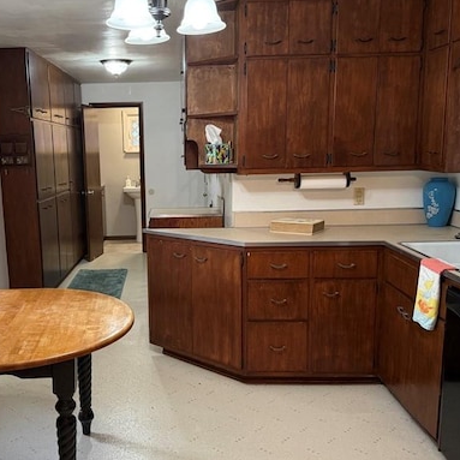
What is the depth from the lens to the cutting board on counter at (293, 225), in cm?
326.6
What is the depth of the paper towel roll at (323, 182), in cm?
350.0
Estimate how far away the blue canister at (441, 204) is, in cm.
341.4
